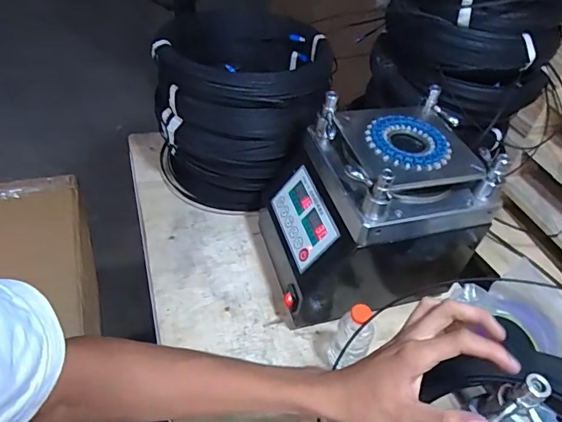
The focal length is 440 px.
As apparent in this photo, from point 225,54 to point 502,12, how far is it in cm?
52.1

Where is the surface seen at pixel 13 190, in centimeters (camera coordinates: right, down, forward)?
(-60.4, -4.6, 101.8)

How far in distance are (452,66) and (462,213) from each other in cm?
35.0

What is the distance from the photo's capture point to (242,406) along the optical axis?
40.1 centimetres

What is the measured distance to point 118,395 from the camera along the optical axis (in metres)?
0.396

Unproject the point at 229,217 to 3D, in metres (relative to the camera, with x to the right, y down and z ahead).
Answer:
(-0.099, 0.013, 0.859)

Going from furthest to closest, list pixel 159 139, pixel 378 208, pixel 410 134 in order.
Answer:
pixel 159 139, pixel 410 134, pixel 378 208

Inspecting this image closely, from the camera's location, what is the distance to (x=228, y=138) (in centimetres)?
74.8

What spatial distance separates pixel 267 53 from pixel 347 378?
0.716 metres

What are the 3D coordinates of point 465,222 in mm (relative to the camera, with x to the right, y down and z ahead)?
(258, 16, 610)

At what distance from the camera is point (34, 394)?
32.3 cm

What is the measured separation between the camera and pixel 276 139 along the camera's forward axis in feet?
2.458

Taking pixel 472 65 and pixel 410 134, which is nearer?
pixel 410 134

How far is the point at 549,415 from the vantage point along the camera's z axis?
13.91 inches

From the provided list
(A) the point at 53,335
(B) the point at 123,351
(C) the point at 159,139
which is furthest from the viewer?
(C) the point at 159,139

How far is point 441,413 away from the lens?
34.1 cm

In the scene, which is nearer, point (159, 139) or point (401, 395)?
point (401, 395)

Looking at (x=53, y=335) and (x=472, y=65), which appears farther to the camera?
(x=472, y=65)

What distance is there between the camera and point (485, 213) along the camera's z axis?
0.610 meters

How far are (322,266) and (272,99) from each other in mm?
282

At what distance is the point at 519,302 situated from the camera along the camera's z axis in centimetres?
63.3

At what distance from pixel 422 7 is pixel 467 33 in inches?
3.74

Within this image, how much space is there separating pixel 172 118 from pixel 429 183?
1.475ft
